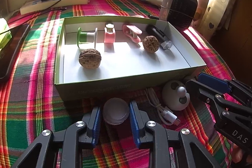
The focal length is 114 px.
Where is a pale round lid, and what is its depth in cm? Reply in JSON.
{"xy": [116, 111], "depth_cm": 10.8}
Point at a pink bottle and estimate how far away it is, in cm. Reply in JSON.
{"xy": [109, 35], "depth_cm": 18.3}
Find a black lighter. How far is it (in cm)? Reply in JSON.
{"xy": [159, 36], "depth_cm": 21.3}
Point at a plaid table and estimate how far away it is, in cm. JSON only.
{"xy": [23, 110], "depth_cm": 10.2}
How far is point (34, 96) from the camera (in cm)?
11.7
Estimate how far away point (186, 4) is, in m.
0.231
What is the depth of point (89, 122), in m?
0.080
